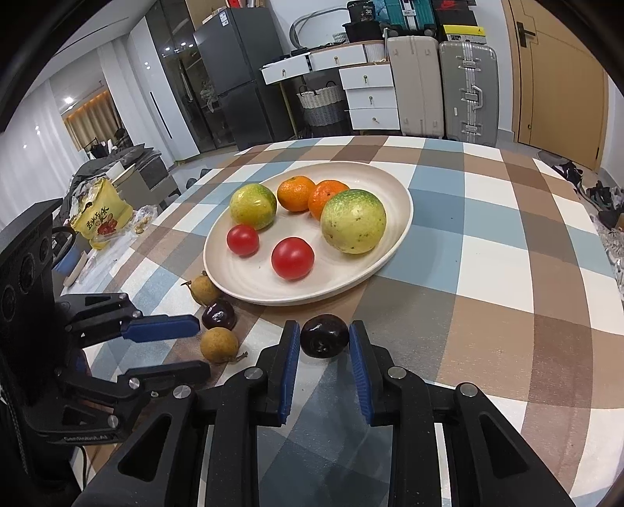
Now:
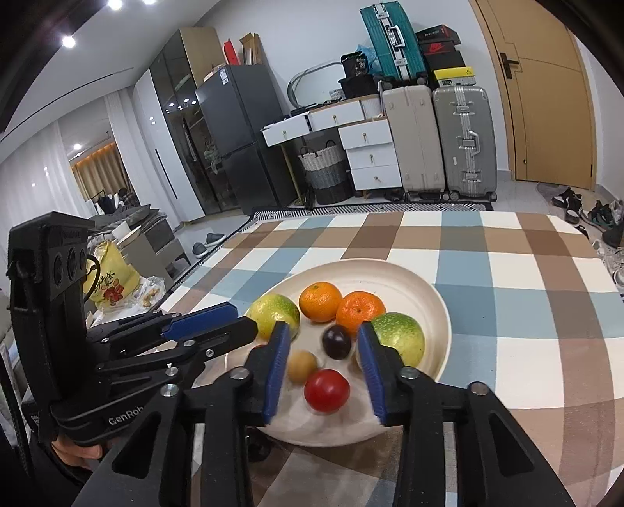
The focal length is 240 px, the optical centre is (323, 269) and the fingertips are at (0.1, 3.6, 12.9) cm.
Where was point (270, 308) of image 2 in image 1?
[249, 192]
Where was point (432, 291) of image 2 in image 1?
[401, 187]
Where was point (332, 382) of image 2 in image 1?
[296, 247]
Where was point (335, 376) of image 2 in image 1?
[299, 242]
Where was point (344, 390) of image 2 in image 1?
[308, 255]
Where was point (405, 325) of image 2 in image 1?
[365, 195]
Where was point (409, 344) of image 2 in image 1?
[368, 211]
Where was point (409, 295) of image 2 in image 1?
[380, 191]
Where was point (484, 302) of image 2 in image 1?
[454, 207]
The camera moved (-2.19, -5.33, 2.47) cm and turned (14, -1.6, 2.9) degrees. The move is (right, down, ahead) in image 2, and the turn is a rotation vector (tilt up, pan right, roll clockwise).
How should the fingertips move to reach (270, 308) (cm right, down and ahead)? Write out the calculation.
Match in image 1: (249, 192)
Lens distortion: too large to triangulate
Estimated depth ≈ 22.4 cm
Right of the camera ≈ -5.1 cm
Down from the camera ≈ 3.7 cm
From the fingertips = (right, down, depth) - fingertips = (-5.1, 3.7, 22.4) - (0.1, 3.6, 12.9) = (-5.2, 0.1, 9.5) cm
Would the fingertips close on that exact spot? no
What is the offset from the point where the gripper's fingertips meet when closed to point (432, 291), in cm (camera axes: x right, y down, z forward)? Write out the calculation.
Match in image 1: (401, 187)
Lens distortion: too large to triangulate
Estimated depth ≈ 20.8 cm
Right of the camera ≈ 10.2 cm
Down from the camera ≈ 2.1 cm
From the fingertips = (right, down, depth) - fingertips = (10.2, 2.1, 20.8) - (0.1, 3.6, 12.9) = (10.1, -1.5, 7.9) cm
Would the fingertips close on that exact spot? no
